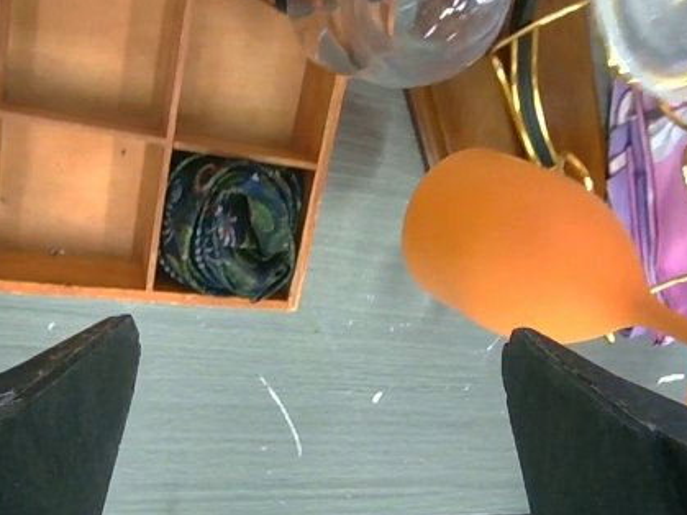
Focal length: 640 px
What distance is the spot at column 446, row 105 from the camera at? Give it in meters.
0.412 m
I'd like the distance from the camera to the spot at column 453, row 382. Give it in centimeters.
51.4 cm
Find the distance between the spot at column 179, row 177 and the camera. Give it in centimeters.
34.5 cm
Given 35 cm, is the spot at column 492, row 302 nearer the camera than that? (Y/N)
Y
